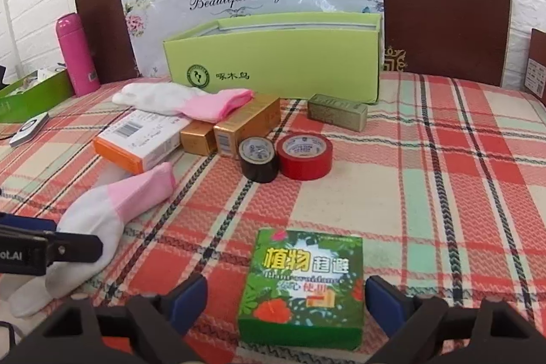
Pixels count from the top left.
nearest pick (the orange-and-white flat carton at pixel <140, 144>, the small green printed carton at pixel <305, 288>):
The small green printed carton.
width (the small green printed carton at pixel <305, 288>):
52 mm.
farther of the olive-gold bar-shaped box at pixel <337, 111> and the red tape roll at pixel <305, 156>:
The olive-gold bar-shaped box.
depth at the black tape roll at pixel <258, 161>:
246 mm.
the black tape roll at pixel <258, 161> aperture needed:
29 mm.
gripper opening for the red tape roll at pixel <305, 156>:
43 mm.
